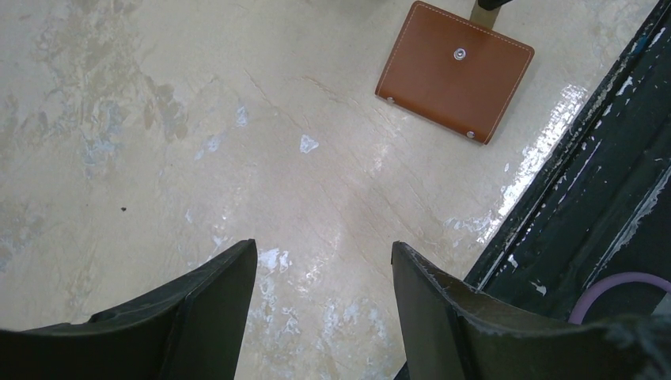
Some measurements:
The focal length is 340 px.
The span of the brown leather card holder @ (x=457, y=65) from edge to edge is 0.10 meters.
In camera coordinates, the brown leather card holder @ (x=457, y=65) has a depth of 0.27 meters.
